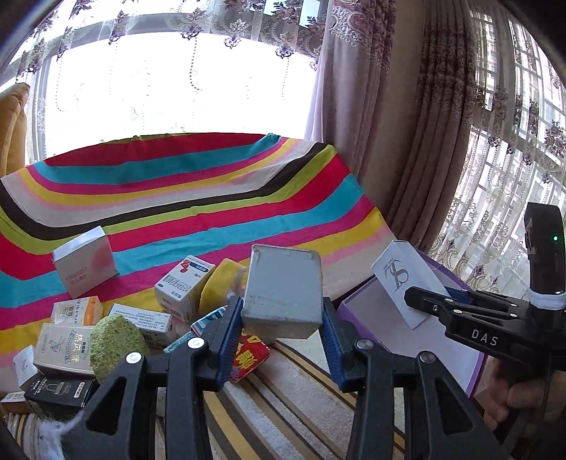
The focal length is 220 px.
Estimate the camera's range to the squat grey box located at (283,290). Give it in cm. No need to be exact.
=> Approximately 11cm
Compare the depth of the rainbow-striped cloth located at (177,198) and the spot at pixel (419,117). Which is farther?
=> The spot at pixel (419,117)
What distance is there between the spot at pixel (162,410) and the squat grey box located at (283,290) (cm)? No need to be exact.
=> Approximately 13cm
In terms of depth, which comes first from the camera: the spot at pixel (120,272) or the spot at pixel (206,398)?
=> The spot at pixel (206,398)
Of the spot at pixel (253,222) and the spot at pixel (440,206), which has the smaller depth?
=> The spot at pixel (253,222)
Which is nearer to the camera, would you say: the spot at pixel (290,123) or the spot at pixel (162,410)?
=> The spot at pixel (162,410)
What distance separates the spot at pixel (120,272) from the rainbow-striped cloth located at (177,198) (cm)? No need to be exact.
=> Approximately 27cm
